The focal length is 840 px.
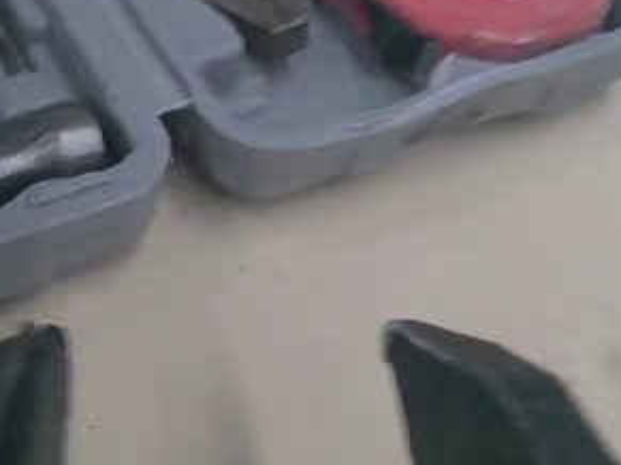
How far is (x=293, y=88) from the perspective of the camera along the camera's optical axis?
0.590 ft

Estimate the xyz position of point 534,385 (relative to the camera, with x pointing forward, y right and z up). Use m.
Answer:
(0.080, 0.020, -0.014)

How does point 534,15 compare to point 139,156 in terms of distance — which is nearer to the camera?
point 139,156

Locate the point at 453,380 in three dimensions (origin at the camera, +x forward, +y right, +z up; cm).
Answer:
(8.9, 1.4, -1.5)

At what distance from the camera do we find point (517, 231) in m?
0.162

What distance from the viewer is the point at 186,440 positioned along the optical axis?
12.6 cm

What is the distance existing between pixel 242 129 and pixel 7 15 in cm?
5.7

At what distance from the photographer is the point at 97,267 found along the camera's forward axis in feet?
0.469

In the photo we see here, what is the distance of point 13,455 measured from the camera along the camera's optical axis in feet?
0.223

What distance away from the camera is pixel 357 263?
152 millimetres

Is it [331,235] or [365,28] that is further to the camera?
[365,28]

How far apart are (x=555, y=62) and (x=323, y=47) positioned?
4.8 cm

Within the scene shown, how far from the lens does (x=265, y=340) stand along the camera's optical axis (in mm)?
139

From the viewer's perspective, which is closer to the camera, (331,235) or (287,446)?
(287,446)

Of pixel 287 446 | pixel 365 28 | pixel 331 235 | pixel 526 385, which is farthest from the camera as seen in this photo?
pixel 365 28

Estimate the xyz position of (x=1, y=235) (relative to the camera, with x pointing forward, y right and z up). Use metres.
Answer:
(0.128, -0.049, 0.000)

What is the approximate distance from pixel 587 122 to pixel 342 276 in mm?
67

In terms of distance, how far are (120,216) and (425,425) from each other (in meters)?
0.064

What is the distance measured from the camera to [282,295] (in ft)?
0.477

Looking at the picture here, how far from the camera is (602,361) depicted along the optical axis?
0.149 m

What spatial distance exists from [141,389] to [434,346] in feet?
0.172

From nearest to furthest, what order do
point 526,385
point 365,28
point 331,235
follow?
point 526,385, point 331,235, point 365,28

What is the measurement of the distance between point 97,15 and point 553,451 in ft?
0.419
